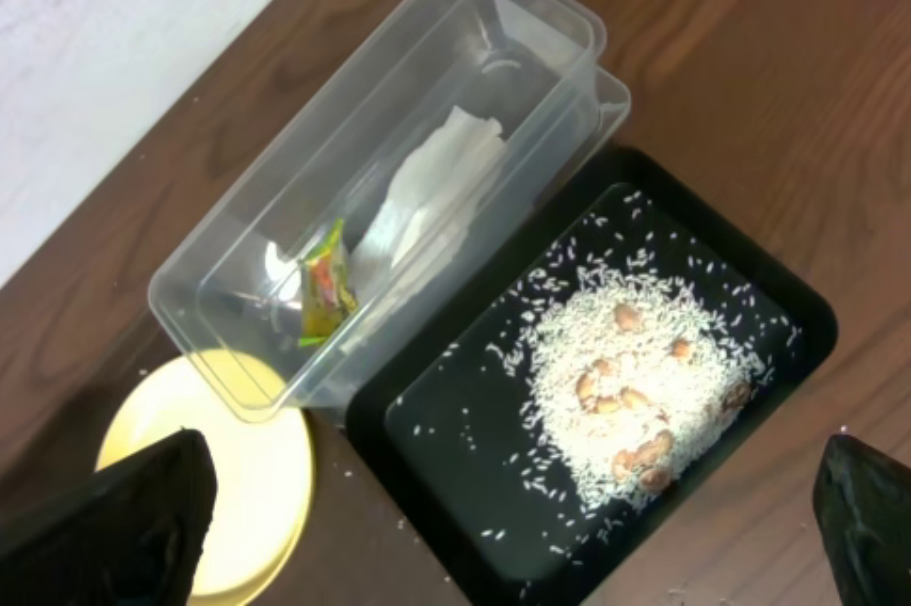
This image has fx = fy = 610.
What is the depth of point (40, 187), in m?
0.530
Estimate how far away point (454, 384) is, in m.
0.428
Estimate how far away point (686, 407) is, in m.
0.385
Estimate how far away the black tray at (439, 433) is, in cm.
39.7
